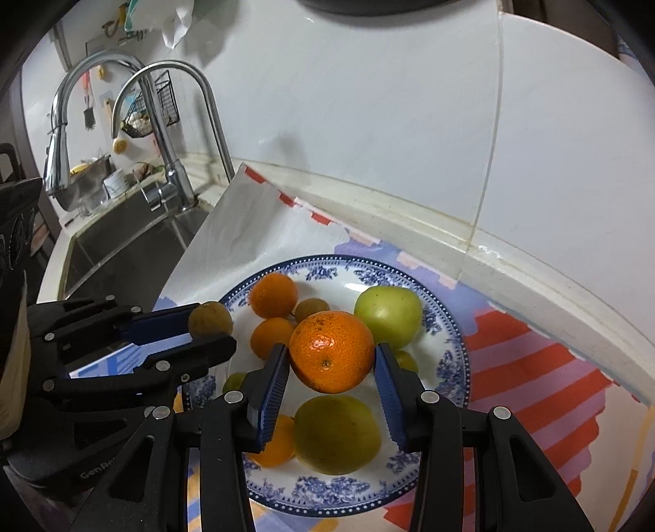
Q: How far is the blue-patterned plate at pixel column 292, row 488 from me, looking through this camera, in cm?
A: 11.4 cm
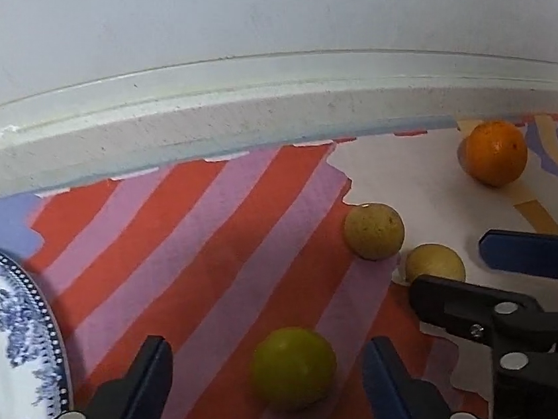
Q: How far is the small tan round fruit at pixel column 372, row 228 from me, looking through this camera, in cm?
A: 17.6 cm
